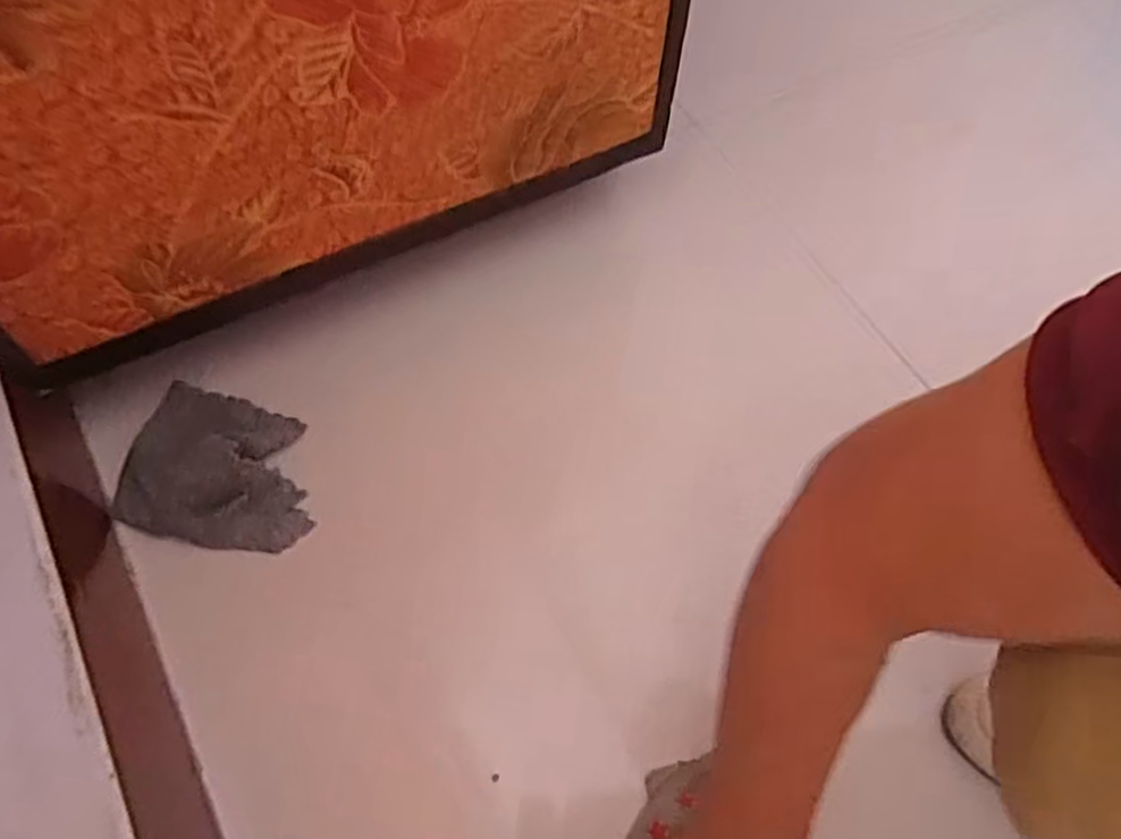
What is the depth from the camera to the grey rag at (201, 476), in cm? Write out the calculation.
Edge pixels: (121, 468), (315, 525)
Real span across the line of sight ~ 15.7 cm
Span in the image = sqrt((315 - 121)**2 + (525 - 468)**2) = 202 px
Focal length ~ 820 px
Depth = focal length * real span / span in the image = 820 * 15.7 / 202 = 63.7 cm
